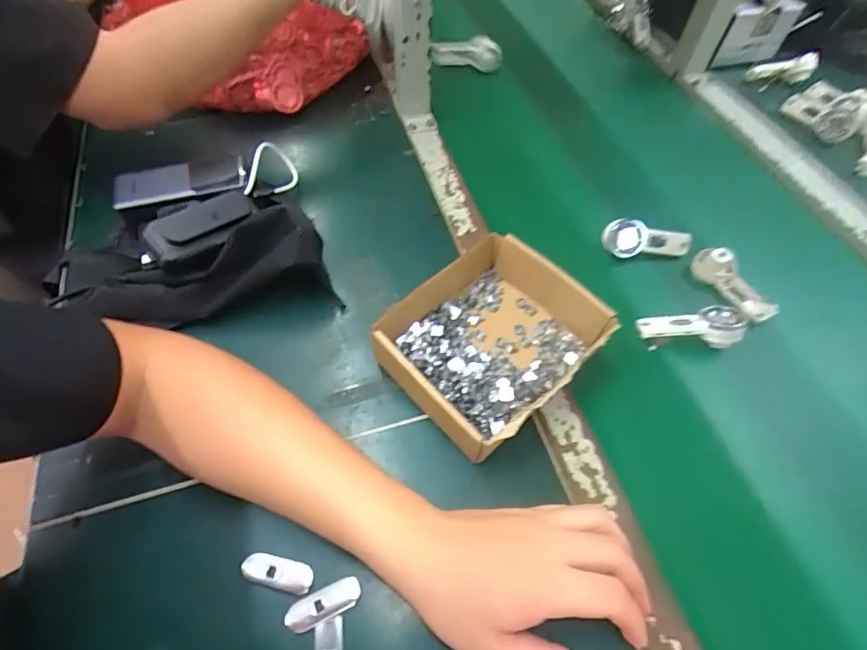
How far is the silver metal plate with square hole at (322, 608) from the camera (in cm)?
32.9
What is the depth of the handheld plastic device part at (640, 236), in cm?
53.3
